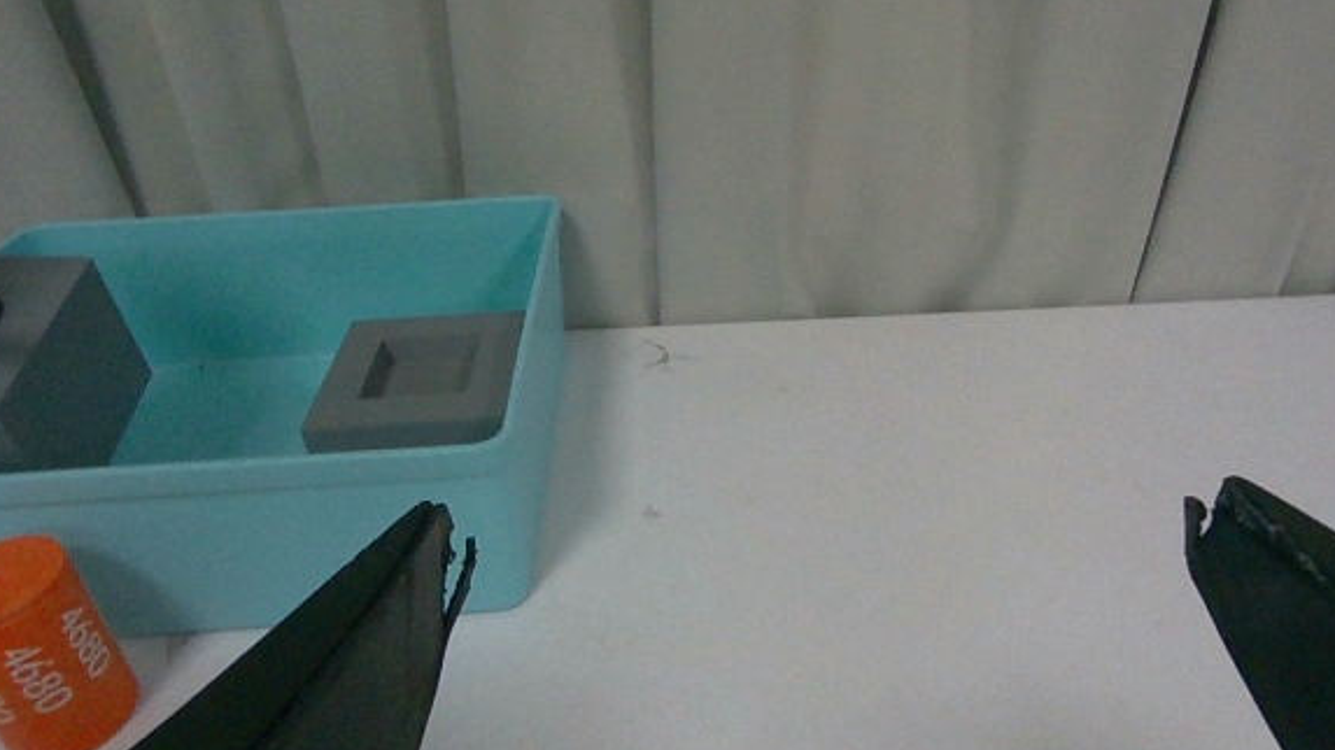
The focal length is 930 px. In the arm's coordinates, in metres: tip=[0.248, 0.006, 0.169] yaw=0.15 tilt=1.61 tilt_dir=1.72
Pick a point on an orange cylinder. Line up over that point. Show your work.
Orange cylinder: pixel (43, 648)
Spot straight below the gripper: below the image
Error right in the image ≈ -0.259 m
Error up in the image ≈ 0.156 m
Image right, in the arm's axes = (cos(yaw), sin(yaw)) = (cos(0.15), sin(0.15)) = (0.989, 0.149)
Image up, in the arm's axes = (-sin(yaw), cos(yaw)) = (-0.149, 0.989)
Move = error right × image right + error up × image up = -0.259 × (0.989, 0.149) + 0.156 × (-0.149, 0.989) = (-0.279, 0.116) m
New position = tip + move = (0.248, 0.006) + (-0.279, 0.116) = (-0.031, 0.122) m
Length of the move = √((-0.279)² + 0.116²) = 0.302 m
Lined up before the move (within 0.02 m)? 0.302 ≥ 0.02, so no
